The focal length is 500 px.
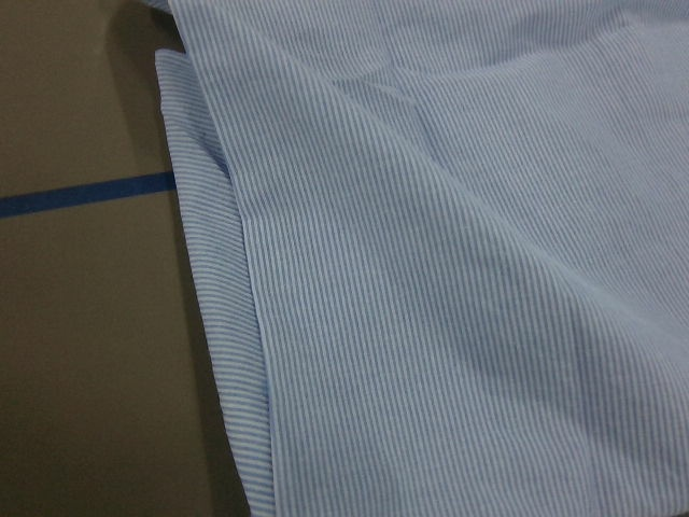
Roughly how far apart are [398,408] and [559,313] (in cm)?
6.9

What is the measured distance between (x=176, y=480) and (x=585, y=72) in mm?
266

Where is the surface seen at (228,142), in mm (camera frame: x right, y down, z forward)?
(-49, -50, 210)

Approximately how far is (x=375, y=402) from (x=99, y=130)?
167mm

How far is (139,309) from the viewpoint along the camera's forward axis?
0.204 metres

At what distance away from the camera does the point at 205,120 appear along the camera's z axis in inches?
8.55

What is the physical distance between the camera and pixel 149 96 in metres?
0.228

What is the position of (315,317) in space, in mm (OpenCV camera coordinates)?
(-11, 22, 196)

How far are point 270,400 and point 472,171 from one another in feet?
0.429

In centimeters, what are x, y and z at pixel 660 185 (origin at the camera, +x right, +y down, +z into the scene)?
(14.9, -3.6, 23.5)

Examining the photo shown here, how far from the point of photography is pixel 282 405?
0.187 metres

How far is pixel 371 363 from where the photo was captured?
191 millimetres

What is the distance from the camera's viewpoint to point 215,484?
0.188m

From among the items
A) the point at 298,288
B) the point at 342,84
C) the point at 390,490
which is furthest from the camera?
the point at 342,84

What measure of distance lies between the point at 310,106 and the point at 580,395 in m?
0.153

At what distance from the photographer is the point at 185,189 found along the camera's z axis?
0.693 feet

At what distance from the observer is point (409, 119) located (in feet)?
0.749

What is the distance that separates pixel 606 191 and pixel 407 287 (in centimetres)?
11.1

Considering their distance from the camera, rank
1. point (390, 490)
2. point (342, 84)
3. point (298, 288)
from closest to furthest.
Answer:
1. point (390, 490)
2. point (298, 288)
3. point (342, 84)

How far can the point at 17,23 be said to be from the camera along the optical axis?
0.233m

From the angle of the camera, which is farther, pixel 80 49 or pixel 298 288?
pixel 80 49

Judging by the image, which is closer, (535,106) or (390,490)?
(390,490)
